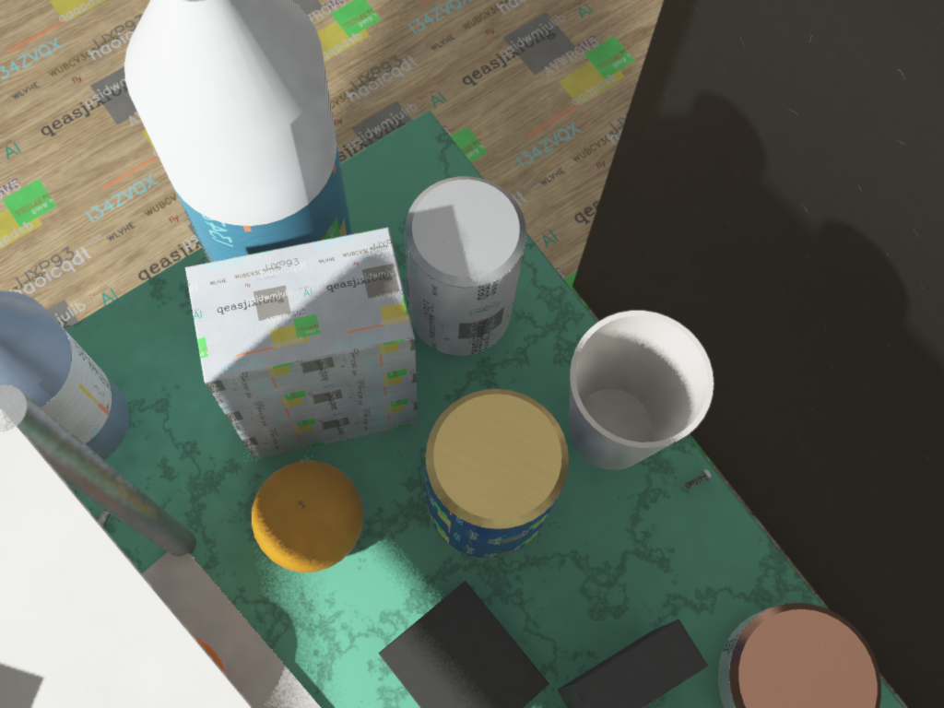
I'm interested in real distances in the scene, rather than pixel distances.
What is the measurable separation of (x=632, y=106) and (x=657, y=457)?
44.7 centimetres

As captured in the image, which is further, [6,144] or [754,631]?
[6,144]

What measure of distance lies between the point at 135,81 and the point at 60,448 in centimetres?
16.6

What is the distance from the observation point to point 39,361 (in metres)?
0.53

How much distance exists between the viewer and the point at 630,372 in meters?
0.67

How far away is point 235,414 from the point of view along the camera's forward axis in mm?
577

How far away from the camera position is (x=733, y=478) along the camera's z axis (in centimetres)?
133.6

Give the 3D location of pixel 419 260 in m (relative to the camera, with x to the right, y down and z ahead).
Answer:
(-0.028, -0.050, 0.586)

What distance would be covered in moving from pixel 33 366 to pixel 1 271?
3.190 feet

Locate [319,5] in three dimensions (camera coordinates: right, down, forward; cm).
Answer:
(-21.7, -49.6, 156.1)

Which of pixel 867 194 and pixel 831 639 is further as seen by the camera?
pixel 867 194

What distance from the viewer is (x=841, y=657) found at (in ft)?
2.00

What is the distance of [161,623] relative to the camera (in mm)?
356

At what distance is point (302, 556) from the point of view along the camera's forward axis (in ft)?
1.99

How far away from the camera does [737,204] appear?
954 mm

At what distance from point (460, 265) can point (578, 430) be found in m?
0.12

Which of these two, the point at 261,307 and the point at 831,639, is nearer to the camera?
the point at 261,307

